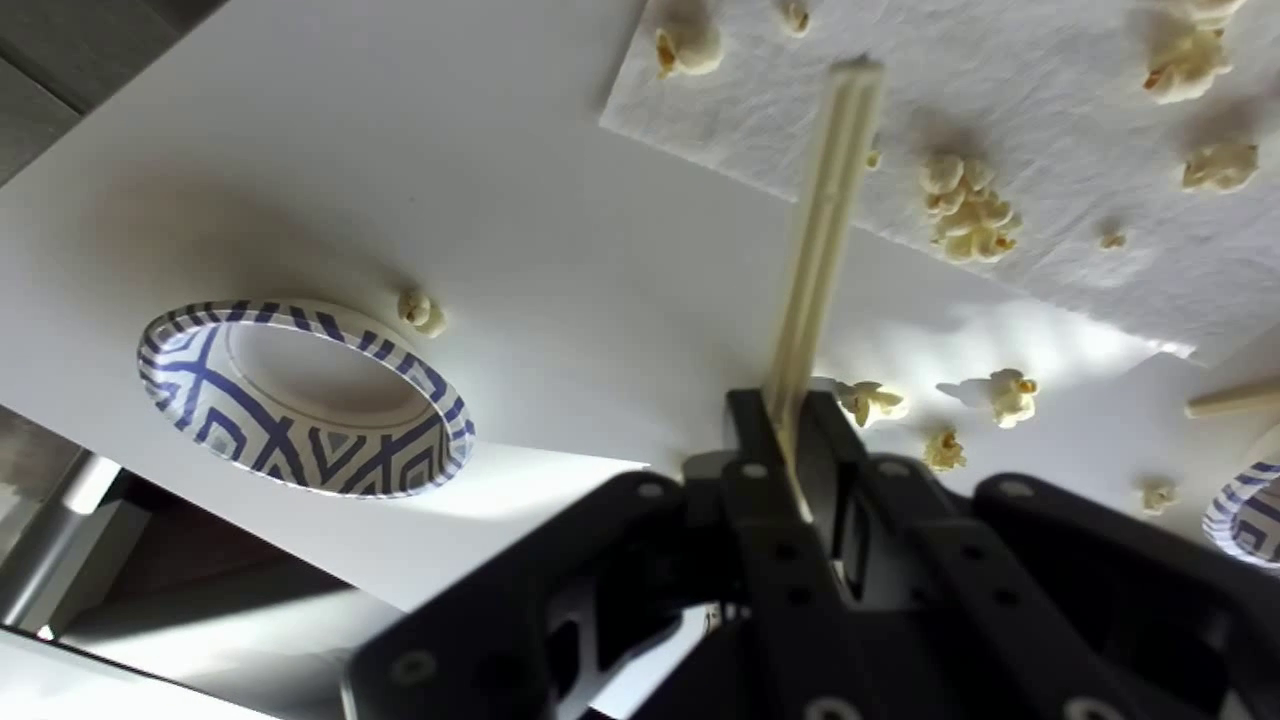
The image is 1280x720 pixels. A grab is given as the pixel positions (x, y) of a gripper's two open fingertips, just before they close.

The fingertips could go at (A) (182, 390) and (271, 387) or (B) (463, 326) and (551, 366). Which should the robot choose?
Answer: A

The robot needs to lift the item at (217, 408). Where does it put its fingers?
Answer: [[412, 405], [491, 436]]

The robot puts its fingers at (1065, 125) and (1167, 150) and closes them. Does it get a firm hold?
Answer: No

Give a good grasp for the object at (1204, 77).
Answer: [[1171, 116], [1188, 17]]

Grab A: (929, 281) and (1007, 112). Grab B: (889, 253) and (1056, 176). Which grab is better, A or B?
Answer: B

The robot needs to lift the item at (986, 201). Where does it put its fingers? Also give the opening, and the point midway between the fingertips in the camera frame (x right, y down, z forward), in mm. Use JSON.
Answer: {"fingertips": [[911, 246], [1025, 172]], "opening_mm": 45, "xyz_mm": [116, -55, 267]}

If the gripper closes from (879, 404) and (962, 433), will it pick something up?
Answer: No

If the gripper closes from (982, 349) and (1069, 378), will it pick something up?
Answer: No

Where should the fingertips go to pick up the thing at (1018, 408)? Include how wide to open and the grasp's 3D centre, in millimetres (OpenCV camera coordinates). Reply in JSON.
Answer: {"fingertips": [[985, 387], [1040, 410]], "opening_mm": 33, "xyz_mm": [172, 17, 344]}

